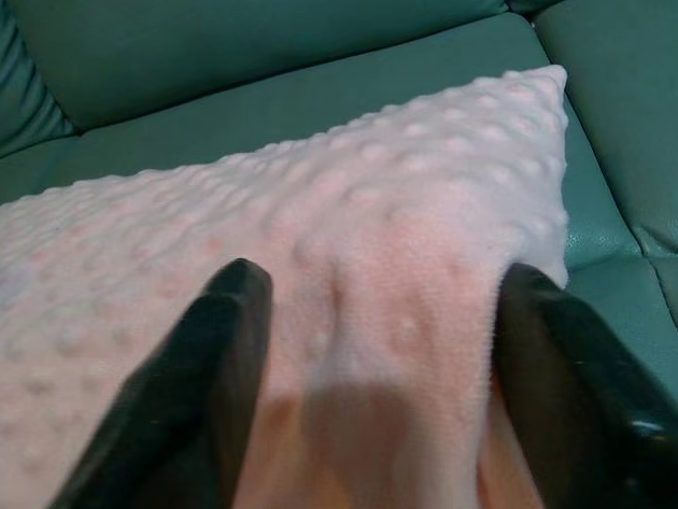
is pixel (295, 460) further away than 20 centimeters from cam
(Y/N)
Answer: N
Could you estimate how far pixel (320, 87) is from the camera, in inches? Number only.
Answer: 16.3
